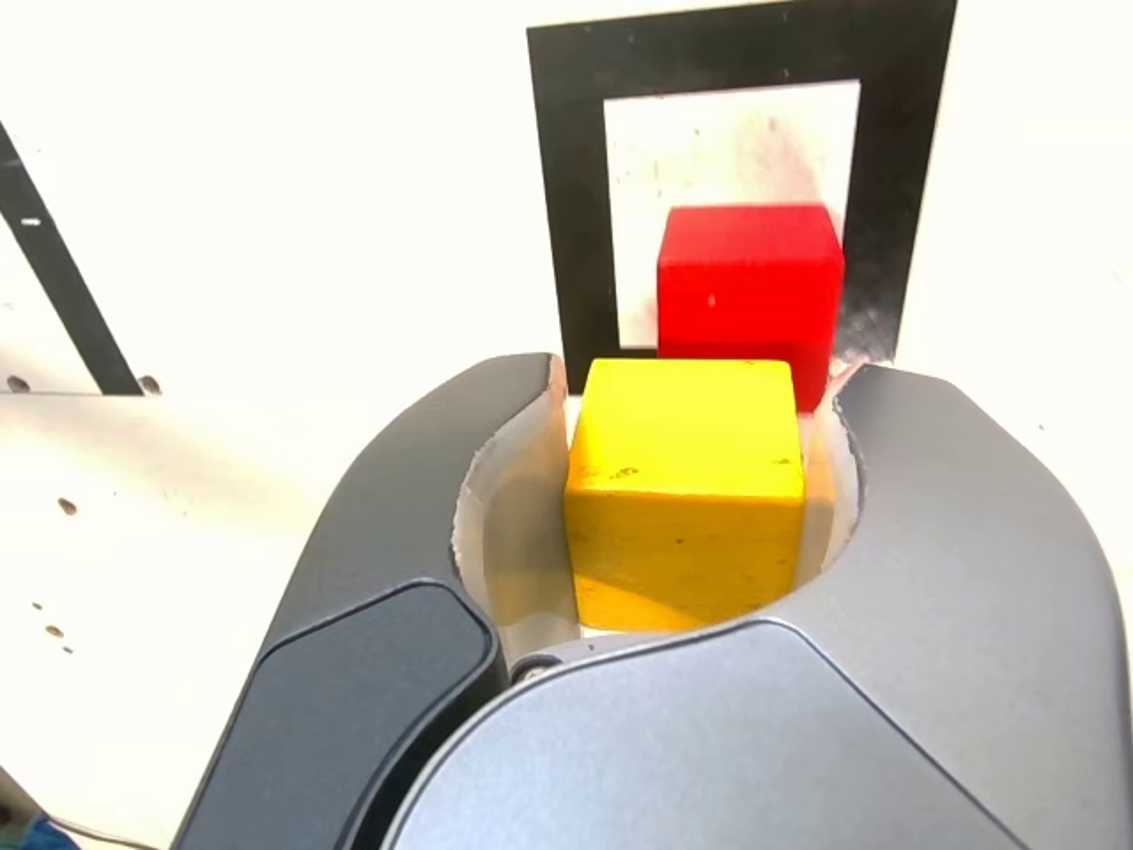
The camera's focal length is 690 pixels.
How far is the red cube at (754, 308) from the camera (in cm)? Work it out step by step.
Real span ≈ 4.0 cm
Opposite edges: (657, 308), (840, 308)
Apparent span = 840 - 657 = 183 px
Distance = focal length * real span / apparent span = 690 * 4.0 / 183 = 15.1 cm
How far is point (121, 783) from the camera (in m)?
0.493
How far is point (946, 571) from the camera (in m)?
0.065
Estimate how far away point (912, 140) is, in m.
0.167
